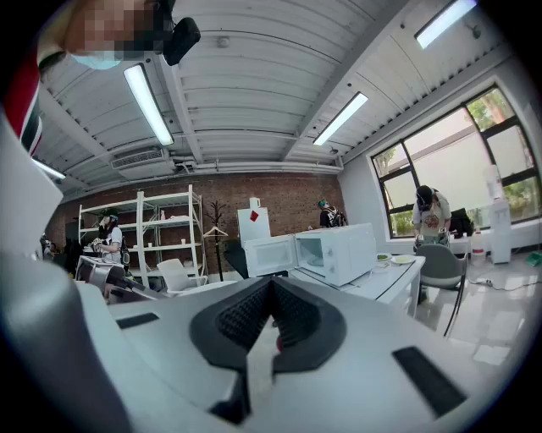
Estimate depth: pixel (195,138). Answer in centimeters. 185
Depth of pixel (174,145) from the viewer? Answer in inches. 75
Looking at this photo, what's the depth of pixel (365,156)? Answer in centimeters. 258
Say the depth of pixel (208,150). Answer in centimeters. 237
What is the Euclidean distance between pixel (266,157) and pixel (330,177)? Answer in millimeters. 1972
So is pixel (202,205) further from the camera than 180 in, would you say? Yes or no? No.
